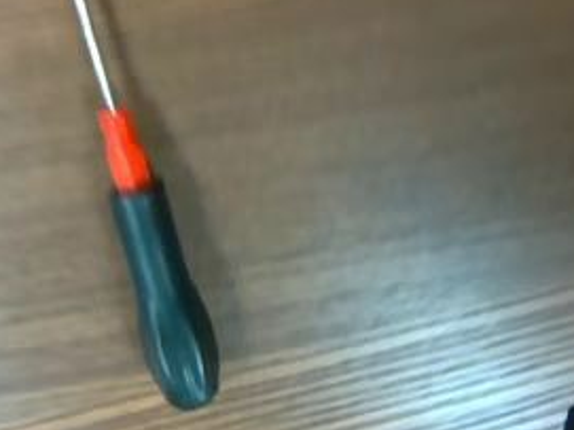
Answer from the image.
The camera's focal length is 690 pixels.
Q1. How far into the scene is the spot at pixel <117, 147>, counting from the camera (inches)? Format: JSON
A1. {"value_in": 7.6}

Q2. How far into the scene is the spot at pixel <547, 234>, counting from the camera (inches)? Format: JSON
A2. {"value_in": 9.6}

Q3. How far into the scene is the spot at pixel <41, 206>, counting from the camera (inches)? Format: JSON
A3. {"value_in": 8.0}

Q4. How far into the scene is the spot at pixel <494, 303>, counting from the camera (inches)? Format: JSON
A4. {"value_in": 9.8}

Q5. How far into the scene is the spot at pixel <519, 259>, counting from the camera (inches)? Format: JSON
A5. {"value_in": 9.6}

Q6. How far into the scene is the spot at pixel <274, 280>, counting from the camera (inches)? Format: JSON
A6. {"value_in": 9.0}

